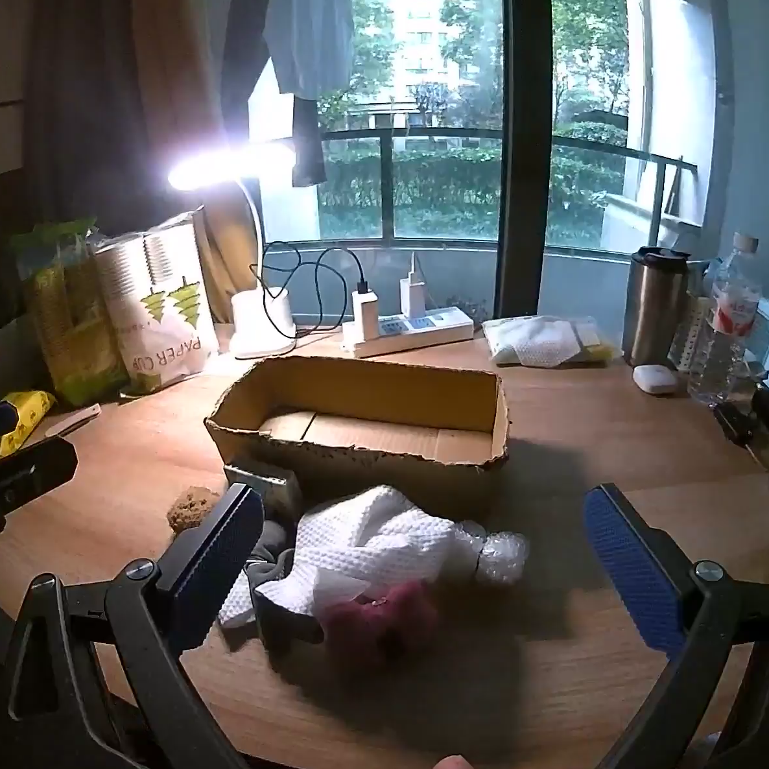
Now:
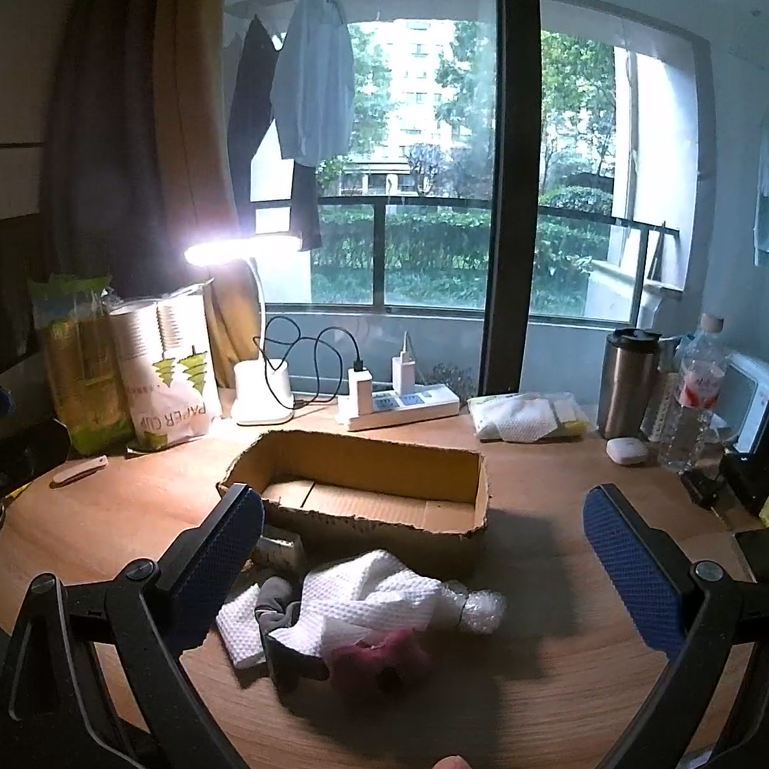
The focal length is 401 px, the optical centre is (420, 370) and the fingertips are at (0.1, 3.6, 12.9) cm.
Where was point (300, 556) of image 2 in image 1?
[295, 496]
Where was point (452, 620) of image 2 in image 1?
[467, 568]
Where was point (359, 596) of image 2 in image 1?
[358, 541]
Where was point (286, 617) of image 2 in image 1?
[277, 568]
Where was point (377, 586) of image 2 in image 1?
[379, 529]
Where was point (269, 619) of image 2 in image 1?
[258, 570]
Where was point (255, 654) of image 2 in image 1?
[244, 612]
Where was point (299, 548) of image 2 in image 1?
[294, 486]
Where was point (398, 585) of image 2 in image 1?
[404, 527]
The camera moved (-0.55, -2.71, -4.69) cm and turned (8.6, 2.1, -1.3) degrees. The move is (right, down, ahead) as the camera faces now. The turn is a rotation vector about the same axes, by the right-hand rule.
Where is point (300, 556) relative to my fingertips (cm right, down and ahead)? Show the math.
Same point in image 1: (295, 496)
Lens distortion: too large to triangulate
Depth ≈ 33.2 cm
Right of the camera ≈ -11.2 cm
Down from the camera ≈ 17.3 cm
From the fingertips = (right, down, depth) - fingertips = (-11.2, 17.3, 33.2) - (0.1, 3.6, 12.9) = (-11.3, 13.7, 20.3) cm
Is that point where the fingertips would close? no
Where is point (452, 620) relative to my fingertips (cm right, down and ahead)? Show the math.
Same point in image 1: (467, 568)
Lens distortion: too large to triangulate
Depth ≈ 27.8 cm
Right of the camera ≈ 2.5 cm
Down from the camera ≈ 20.2 cm
From the fingertips = (right, down, depth) - fingertips = (2.5, 20.2, 27.8) - (0.1, 3.6, 12.9) = (2.4, 16.6, 14.9) cm
Is that point where the fingertips would close? no
